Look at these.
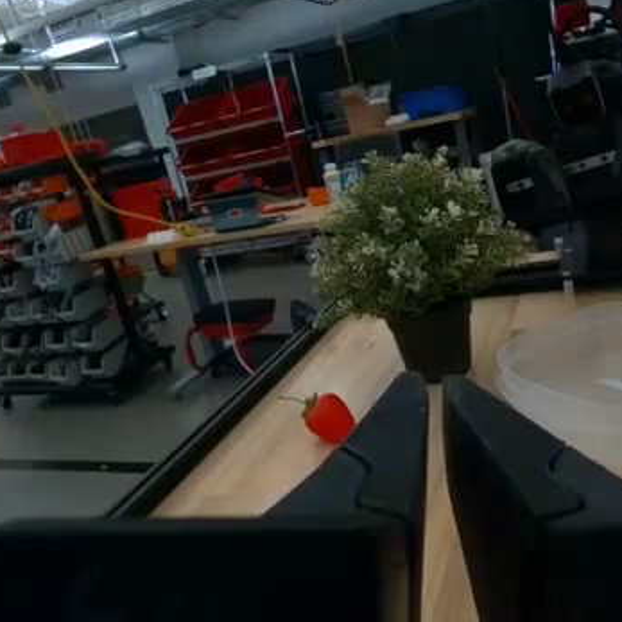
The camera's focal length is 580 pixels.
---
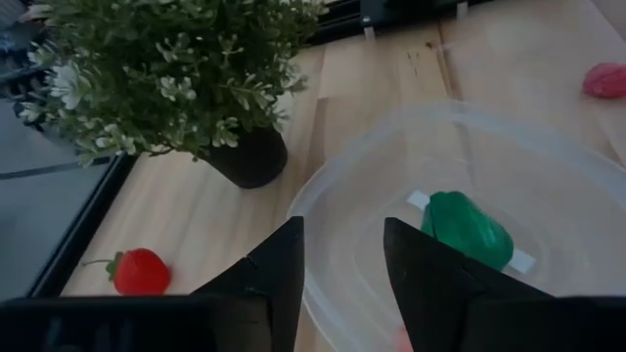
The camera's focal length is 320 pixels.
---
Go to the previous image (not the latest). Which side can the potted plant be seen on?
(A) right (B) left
A
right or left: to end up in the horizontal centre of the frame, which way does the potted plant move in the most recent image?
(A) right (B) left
A
